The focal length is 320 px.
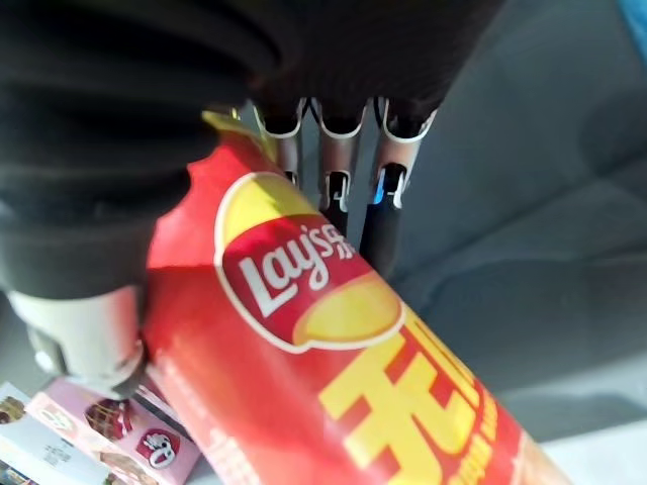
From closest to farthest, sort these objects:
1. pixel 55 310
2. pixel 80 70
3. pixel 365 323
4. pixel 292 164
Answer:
pixel 80 70 < pixel 55 310 < pixel 365 323 < pixel 292 164

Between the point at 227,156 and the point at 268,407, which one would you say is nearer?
the point at 268,407

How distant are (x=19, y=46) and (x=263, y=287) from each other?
0.060 m

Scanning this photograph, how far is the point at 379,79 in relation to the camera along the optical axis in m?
0.067

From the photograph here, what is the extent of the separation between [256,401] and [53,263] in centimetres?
4.9

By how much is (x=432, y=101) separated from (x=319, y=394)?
0.078 m

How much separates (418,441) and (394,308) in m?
0.033

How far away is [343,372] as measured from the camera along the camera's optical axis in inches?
3.00

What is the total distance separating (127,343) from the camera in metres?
0.074

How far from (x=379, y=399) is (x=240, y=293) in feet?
0.138

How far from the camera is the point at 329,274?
0.087 metres

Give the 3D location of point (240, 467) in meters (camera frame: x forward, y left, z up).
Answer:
(0.073, 0.016, -0.048)

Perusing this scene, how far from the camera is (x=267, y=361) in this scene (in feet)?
0.247

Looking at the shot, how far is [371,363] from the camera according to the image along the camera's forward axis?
79 mm

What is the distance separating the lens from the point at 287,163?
0.132 meters

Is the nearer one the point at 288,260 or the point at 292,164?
the point at 288,260

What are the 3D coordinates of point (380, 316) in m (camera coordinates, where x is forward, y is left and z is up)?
(0.086, -0.020, -0.016)

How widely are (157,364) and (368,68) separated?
0.282 ft

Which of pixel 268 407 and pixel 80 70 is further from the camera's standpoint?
pixel 268 407

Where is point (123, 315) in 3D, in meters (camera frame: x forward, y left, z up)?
(0.068, 0.039, -0.012)

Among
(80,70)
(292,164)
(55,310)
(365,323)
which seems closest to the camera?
(80,70)

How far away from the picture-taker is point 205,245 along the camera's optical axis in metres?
0.084

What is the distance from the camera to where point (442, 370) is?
86mm
